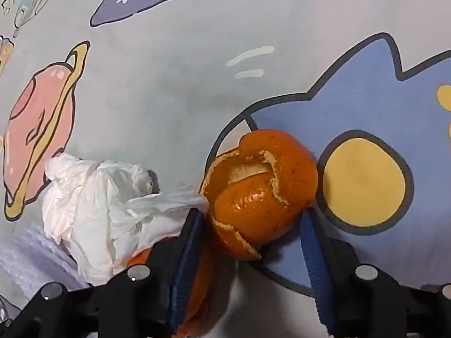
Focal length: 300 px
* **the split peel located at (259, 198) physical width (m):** 0.053
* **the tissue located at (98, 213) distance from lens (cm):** 13.4
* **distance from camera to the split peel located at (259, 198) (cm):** 11.2
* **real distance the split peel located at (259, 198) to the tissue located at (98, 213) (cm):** 8.5
